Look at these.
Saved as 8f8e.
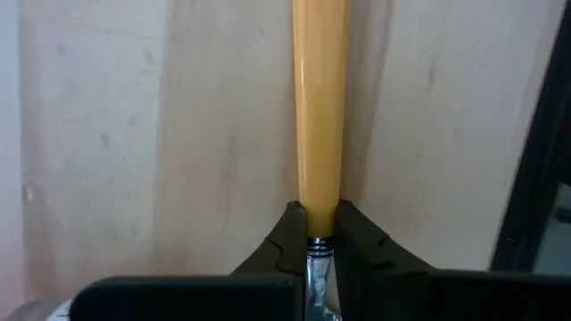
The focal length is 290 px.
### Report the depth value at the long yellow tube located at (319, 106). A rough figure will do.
Close to 0.09m.

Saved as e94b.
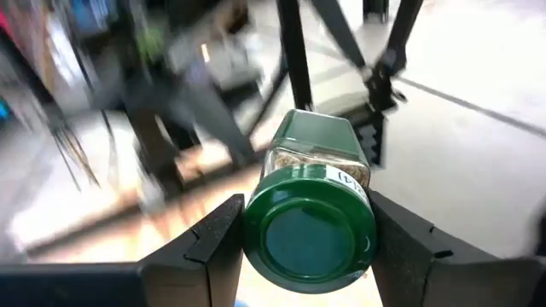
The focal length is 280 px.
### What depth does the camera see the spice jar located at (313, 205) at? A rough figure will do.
Estimated at 0.08m.

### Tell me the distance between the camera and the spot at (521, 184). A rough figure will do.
1.51m from the camera.

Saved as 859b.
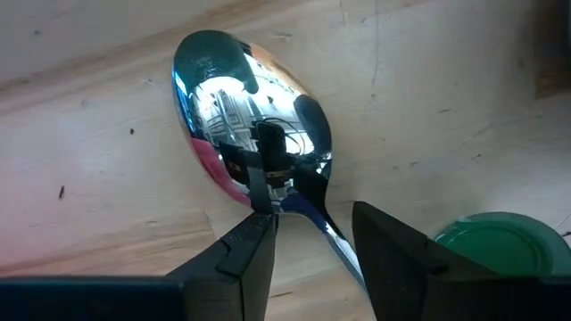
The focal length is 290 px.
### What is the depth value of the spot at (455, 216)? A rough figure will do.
The spot at (455, 216) sits about 0.10m away.

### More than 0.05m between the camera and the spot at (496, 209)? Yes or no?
Yes.

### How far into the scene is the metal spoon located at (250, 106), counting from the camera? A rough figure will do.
Roughly 0.08m.

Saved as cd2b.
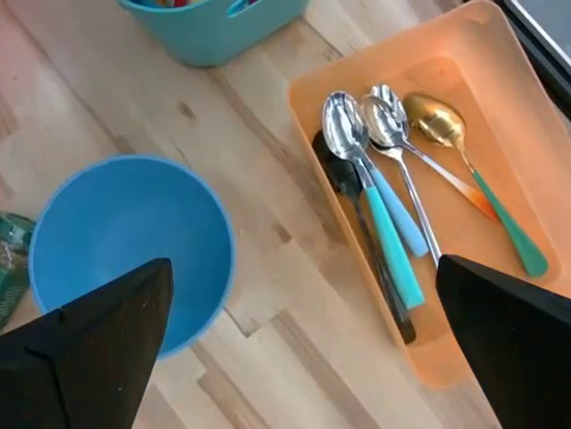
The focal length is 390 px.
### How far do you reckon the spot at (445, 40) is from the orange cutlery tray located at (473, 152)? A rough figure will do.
Just about 0.11m.

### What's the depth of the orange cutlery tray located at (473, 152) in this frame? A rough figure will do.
0.36m from the camera.

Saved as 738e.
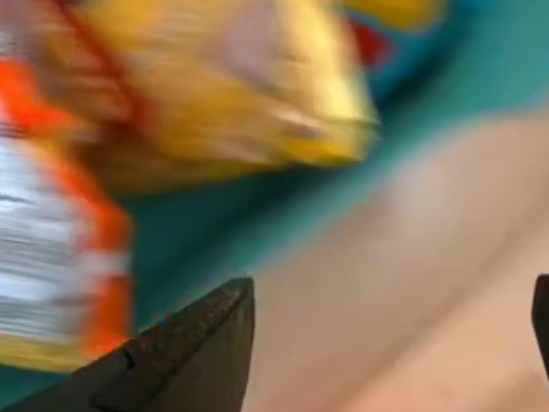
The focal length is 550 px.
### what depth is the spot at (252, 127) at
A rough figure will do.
0.19m from the camera.

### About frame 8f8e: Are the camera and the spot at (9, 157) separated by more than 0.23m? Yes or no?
No.

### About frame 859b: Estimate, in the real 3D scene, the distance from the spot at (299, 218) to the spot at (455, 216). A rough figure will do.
Estimated: 0.06m.

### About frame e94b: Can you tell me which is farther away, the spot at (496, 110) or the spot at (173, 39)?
It's the spot at (496, 110).

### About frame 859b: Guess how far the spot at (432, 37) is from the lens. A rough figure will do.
0.08m or so.

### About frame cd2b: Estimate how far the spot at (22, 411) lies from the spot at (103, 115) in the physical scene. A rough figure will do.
Around 0.36m.

